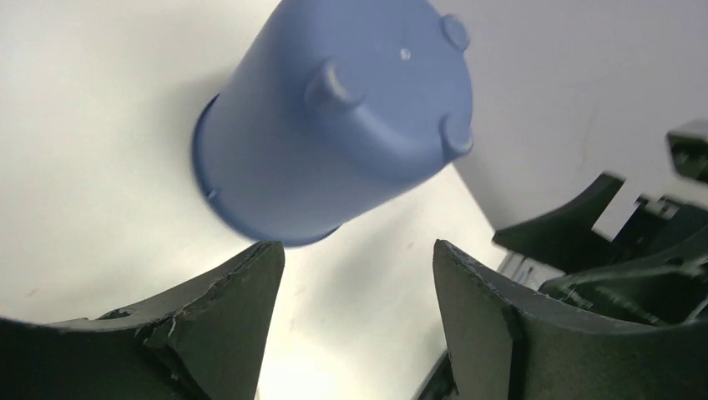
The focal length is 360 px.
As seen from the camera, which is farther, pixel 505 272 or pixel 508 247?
pixel 505 272

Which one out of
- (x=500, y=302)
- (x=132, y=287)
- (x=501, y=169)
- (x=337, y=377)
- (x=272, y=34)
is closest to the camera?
(x=500, y=302)

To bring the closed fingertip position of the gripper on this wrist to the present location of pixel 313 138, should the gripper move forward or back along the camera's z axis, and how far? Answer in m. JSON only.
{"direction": "forward", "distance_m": 0.125}

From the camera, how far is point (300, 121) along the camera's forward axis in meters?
0.271

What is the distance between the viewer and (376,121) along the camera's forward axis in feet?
0.863

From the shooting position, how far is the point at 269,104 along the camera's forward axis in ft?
0.934

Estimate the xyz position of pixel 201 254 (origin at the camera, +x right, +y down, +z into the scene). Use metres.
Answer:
(-0.186, 0.060, 0.427)

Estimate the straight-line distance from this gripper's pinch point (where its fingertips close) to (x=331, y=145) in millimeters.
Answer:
139

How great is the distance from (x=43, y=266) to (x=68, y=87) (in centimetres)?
19.4

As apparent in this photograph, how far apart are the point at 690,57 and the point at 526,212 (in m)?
0.349

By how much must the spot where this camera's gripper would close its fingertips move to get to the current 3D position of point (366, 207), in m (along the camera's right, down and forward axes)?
(0.009, -0.015, 0.199)

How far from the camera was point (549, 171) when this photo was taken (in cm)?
64.7

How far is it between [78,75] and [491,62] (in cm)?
58.7

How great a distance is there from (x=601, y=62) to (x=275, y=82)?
488mm

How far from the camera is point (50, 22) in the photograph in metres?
0.400

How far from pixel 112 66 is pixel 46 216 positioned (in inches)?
7.42

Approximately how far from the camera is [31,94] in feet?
1.229

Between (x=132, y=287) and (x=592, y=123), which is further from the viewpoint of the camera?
(x=592, y=123)

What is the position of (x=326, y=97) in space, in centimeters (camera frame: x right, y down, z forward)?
(-2.2, -7.3, 24.7)

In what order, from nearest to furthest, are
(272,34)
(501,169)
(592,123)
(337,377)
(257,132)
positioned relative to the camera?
(272,34) → (257,132) → (337,377) → (592,123) → (501,169)

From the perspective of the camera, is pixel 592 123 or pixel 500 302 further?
pixel 592 123

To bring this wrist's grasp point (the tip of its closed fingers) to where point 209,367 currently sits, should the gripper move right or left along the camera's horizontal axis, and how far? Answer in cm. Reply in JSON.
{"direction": "left", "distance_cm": 3.2}

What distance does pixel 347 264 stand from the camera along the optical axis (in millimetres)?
532

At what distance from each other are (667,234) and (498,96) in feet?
1.416

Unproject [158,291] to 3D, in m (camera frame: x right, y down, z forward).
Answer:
(-0.220, 0.096, 0.394)

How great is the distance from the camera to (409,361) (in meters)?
0.550

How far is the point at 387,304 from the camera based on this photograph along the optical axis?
0.554m
